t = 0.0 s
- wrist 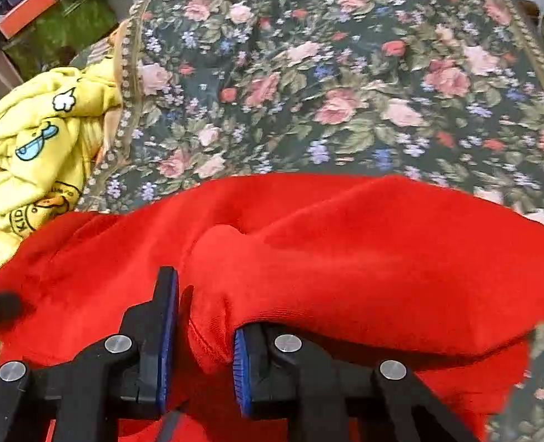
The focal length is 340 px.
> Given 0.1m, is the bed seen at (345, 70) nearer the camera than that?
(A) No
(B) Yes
(A) No
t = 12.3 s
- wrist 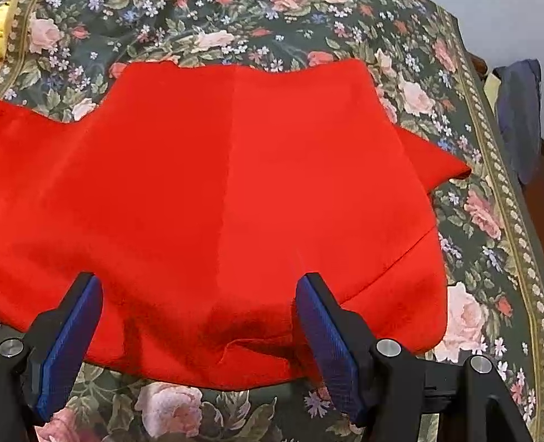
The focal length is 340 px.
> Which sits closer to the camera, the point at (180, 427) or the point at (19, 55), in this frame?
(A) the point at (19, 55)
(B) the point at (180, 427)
(B) the point at (180, 427)
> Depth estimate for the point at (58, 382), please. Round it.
0.06m.
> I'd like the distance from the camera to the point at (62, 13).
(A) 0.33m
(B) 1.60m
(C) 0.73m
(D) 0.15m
(A) 0.33m
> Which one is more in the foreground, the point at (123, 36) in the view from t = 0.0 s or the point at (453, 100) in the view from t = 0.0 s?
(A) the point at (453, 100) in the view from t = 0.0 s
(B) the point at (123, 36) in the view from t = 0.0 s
(A) the point at (453, 100) in the view from t = 0.0 s
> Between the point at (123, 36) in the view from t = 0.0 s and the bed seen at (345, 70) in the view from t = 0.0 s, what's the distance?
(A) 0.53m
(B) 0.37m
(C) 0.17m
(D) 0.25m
(B) 0.37m
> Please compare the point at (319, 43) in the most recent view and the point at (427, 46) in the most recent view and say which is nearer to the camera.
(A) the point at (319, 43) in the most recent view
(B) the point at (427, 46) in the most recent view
(A) the point at (319, 43) in the most recent view
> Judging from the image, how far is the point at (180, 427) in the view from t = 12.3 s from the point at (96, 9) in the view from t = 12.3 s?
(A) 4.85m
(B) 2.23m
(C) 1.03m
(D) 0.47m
(D) 0.47m
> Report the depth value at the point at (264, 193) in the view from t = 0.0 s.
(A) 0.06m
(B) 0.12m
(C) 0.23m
(C) 0.23m
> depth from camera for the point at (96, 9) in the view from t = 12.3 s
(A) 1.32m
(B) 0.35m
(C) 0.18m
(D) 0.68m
(B) 0.35m
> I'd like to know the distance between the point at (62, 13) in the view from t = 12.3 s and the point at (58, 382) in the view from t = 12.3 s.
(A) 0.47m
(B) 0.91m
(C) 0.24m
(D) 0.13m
(A) 0.47m
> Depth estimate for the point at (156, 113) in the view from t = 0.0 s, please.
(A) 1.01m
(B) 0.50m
(B) 0.50m
